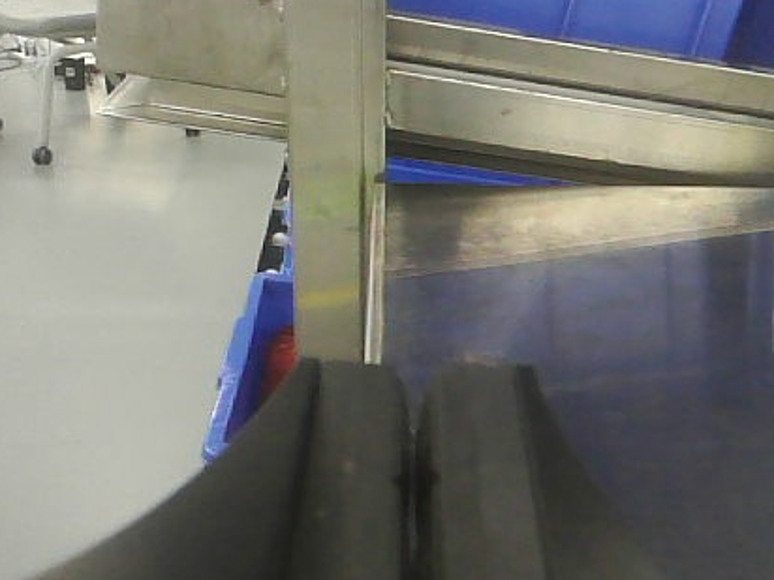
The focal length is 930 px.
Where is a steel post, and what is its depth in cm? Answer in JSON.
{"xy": [333, 81], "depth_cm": 58.6}
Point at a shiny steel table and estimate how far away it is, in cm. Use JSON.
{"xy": [714, 419], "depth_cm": 36.0}
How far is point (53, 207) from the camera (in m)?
2.42
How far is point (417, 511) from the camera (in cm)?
8.9
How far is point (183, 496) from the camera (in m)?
0.09
